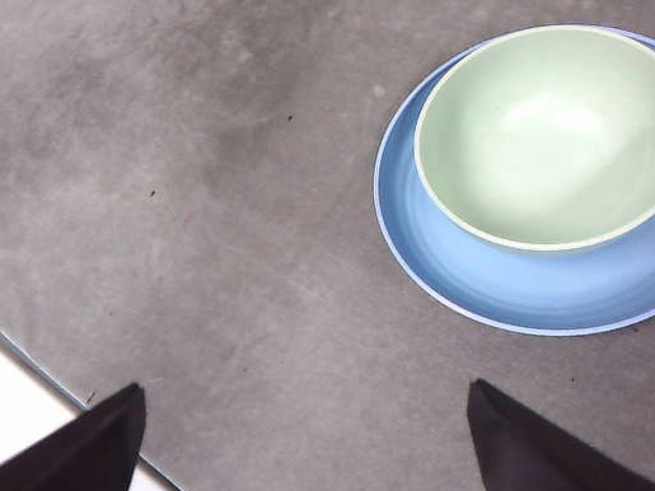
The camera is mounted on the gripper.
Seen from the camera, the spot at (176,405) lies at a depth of 364 millimetres.
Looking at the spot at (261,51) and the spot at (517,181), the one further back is the spot at (261,51).
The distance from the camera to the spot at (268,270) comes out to 385 millimetres.
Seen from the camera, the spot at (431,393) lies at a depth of 325 millimetres.
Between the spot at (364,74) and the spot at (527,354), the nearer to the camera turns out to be the spot at (527,354).
